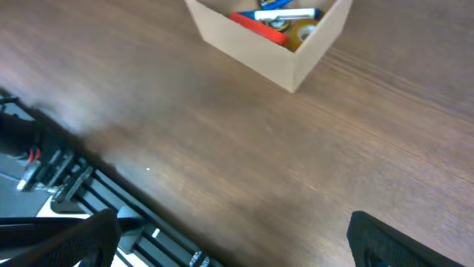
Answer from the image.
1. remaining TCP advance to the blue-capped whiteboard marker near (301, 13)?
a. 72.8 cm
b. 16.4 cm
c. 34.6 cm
c.
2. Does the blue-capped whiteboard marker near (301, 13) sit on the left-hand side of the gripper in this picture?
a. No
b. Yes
a.
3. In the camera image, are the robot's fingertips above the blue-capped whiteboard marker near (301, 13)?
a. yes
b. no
b.
